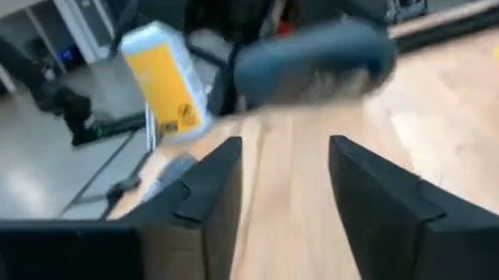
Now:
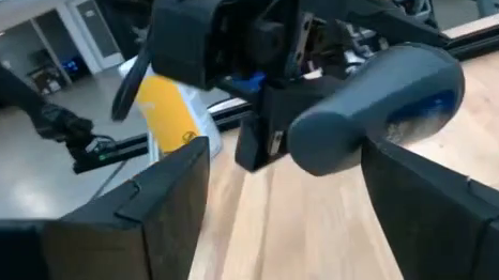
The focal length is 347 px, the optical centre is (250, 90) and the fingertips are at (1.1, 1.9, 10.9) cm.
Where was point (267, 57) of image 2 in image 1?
[244, 19]
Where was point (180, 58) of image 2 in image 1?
[167, 4]
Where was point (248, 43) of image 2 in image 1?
[230, 6]
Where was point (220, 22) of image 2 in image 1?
out of view
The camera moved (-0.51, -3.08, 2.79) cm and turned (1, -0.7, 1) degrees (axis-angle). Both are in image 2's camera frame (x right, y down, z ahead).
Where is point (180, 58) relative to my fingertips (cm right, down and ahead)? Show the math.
Match in image 1: (167, 4)
Lens distortion: small
With the camera's turn undone = (167, 4) rotated by (-1, 0.7, -1) degrees = (170, 12)
Parallax in y = 12 - 58 = -46 px
Pixels from centre = 12 - 90 = -78 px
Depth = (focal length * move down - pixels from centre * move ahead) / parallax = (347 * (-3.08) - (-78) * 2.79) / (-46) = (-1068.76 - (-217.62)) / (-46) = -851.14 / (-46) = 18.5 cm
Right of the camera = (x - centre x) * depth / focal length = (180 - 250) * 18.5 / 347 = -3.7 cm
Down from the camera = (y - centre y) * depth / focal length = (58 - 90) * 18.5 / 347 = -1.7 cm
Offset = (right, down, depth) - fingertips = (-3.7, -1.7, 18.5) - (1.1, 1.9, 10.9) = (-4.8, -3.6, 7.6) cm
Is that point where the fingertips would close? no
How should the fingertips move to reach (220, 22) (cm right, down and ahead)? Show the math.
Match in image 1: out of view, so can't triangulate
Depth: about 17.8 cm
Right of the camera = (x - centre x) * depth / focal length = (220 - 250) * 17.8 / 347 = -1.5 cm
Down from the camera = (y - centre y) * depth / focal length = (22 - 90) * 17.8 / 347 = -3.5 cm
Offset = (right, down, depth) - fingertips = (-1.5, -3.5, 17.8) - (1.1, 1.9, 10.9) = (-2.6, -5.4, 6.9) cm
Is that point where the fingertips would close? no
